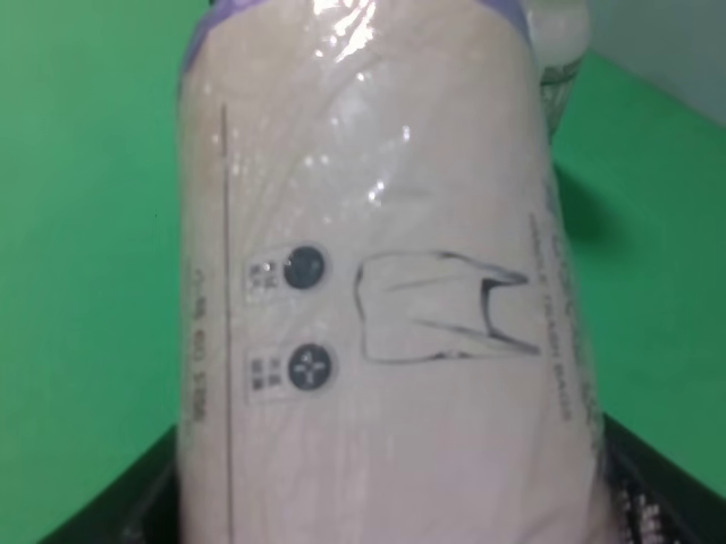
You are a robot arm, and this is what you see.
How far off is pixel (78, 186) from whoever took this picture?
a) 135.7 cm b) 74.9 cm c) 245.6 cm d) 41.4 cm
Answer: d) 41.4 cm
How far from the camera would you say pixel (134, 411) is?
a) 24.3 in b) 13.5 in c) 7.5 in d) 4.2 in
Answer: b) 13.5 in
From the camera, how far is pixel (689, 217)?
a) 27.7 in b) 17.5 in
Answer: b) 17.5 in
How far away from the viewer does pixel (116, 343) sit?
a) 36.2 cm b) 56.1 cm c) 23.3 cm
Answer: a) 36.2 cm
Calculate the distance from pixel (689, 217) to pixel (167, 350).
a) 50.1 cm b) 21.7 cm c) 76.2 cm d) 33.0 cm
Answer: d) 33.0 cm
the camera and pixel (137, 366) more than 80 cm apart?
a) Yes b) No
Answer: b) No
